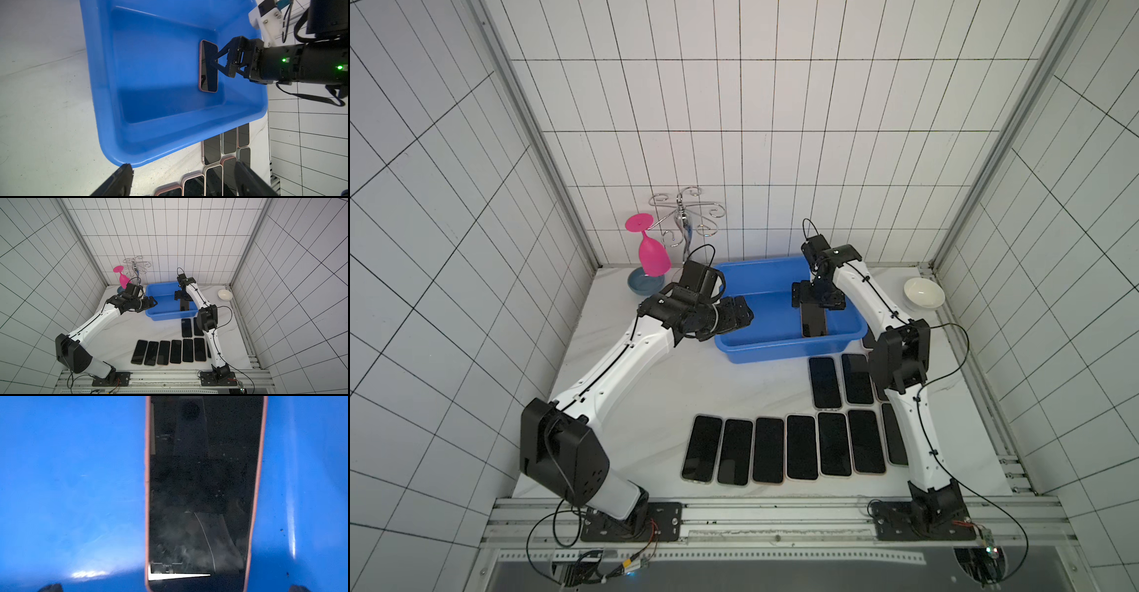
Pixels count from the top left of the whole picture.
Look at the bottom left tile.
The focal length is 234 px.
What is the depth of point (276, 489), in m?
0.162
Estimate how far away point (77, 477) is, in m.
0.169
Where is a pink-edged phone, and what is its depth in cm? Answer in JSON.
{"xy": [203, 481], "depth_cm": 15.6}
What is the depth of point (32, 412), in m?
0.163
